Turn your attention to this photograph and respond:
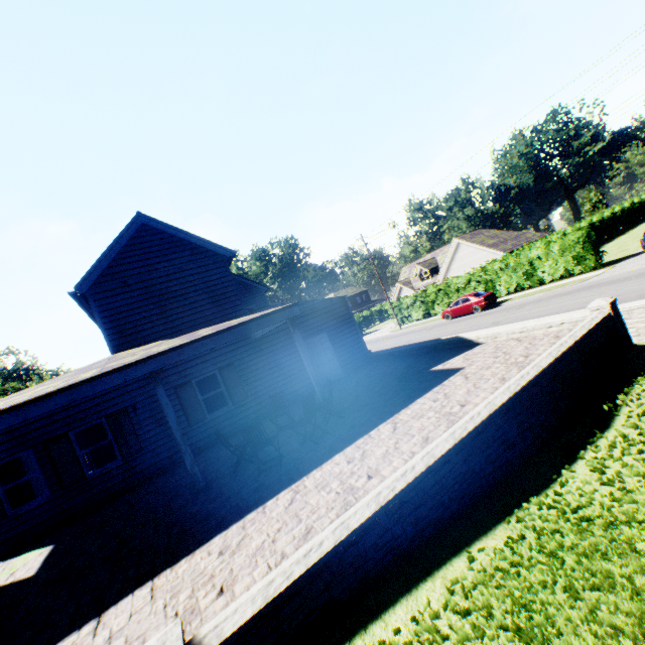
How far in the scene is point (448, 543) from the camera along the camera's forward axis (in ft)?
12.9

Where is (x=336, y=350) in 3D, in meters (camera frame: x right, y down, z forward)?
(0.66, 1.34, 15.58)

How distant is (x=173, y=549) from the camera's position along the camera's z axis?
554 cm

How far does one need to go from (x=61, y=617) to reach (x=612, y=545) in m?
7.38

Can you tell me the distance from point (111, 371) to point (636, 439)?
31.1 ft

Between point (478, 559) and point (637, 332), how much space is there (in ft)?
31.1

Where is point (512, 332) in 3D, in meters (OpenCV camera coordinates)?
(5.63, 0.28, 9.55)

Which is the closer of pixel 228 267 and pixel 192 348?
pixel 192 348

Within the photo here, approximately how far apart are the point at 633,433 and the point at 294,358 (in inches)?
448

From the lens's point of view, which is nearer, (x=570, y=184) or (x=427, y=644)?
(x=427, y=644)

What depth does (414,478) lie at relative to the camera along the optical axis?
419 cm

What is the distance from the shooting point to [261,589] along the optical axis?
3.27 metres

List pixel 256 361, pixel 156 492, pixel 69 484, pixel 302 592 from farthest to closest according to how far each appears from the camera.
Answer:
pixel 256 361
pixel 69 484
pixel 156 492
pixel 302 592

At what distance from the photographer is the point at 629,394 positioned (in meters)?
5.75

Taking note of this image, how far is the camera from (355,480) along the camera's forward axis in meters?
5.30

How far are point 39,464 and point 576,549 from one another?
44.2ft

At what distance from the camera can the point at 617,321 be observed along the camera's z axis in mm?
7453

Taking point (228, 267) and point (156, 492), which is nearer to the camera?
point (156, 492)

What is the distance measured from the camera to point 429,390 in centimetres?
809

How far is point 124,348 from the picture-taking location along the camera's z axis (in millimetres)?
11711

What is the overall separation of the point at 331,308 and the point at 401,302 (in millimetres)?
25152

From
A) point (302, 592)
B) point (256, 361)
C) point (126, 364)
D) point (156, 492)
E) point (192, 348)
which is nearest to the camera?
point (302, 592)

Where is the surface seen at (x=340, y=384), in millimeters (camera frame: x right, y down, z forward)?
(734, 2578, 13414)
